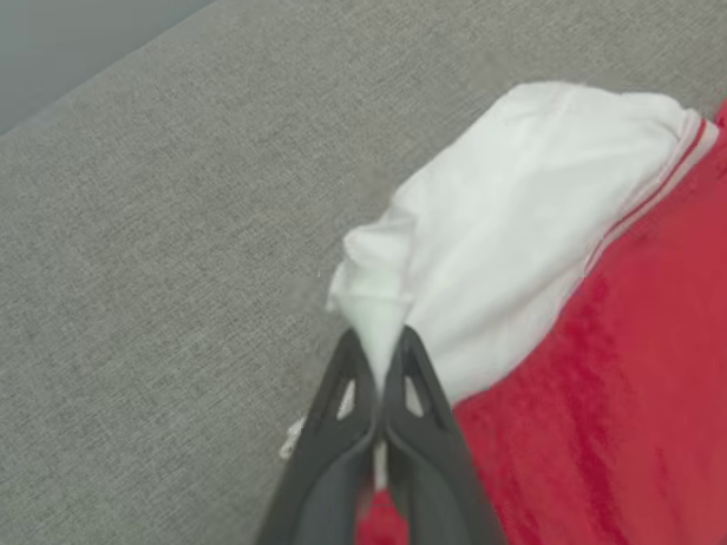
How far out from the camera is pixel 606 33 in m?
0.257

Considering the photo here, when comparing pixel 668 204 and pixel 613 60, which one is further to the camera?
pixel 613 60

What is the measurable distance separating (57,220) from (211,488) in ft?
0.434

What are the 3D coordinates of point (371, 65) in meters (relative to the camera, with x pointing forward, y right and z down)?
(0.259, 0.004, -0.092)

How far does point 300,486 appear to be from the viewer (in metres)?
0.069

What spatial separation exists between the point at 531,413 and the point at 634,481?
38mm

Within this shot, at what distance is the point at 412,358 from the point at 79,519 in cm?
15.8

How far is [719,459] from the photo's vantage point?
0.601 ft

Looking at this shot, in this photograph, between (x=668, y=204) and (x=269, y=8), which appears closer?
(x=668, y=204)

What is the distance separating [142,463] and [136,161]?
12.9 centimetres

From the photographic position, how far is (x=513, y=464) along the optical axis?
0.184 meters

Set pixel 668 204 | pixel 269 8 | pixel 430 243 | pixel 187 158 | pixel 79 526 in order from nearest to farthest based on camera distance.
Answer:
1. pixel 430 243
2. pixel 79 526
3. pixel 668 204
4. pixel 187 158
5. pixel 269 8

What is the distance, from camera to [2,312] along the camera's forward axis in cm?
22.2

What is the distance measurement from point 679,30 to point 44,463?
310 mm

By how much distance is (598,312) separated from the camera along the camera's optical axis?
203mm

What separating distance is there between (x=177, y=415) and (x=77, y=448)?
37mm

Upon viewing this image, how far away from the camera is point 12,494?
19.2 centimetres

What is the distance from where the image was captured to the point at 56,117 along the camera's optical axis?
27.8 cm

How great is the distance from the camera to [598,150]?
0.461ft

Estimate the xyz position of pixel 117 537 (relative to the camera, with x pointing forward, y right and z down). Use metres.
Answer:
(0.185, -0.082, 0.088)

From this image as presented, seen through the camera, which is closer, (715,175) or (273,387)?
(273,387)

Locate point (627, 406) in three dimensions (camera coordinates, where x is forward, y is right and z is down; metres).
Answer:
(0.190, 0.088, 0.045)

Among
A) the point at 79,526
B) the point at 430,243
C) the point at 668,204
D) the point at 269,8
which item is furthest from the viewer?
the point at 269,8
